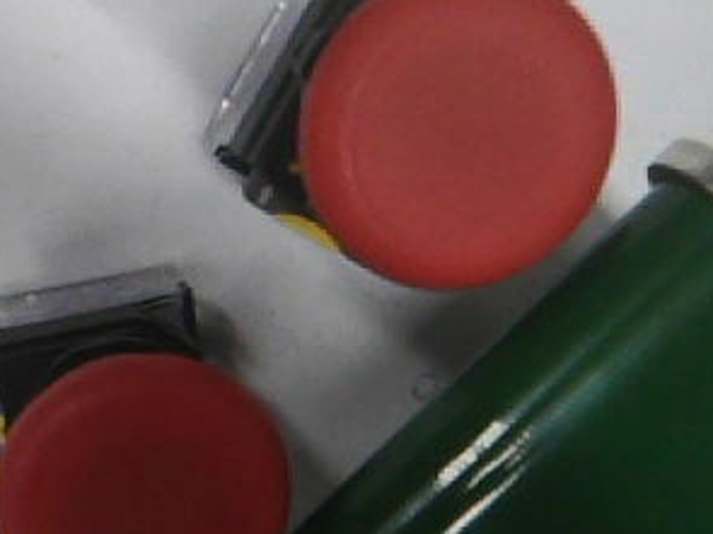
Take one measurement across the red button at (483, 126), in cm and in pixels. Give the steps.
Physical span ≈ 3.8 cm
Edge pixels: (300, 126), (615, 126)
Apparent span = 615 - 300 = 315 px
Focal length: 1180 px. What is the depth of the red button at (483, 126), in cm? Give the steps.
Depth = focal length · physical span / apparent span = 1180 · 3.8 / 315 = 14.2 cm
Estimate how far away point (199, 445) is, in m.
0.147
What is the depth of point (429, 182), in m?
0.142
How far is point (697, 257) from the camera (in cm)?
15.7
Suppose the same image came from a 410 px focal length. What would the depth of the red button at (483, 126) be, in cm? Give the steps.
Depth = focal length · physical span / apparent span = 410 · 3.8 / 315 = 4.9 cm
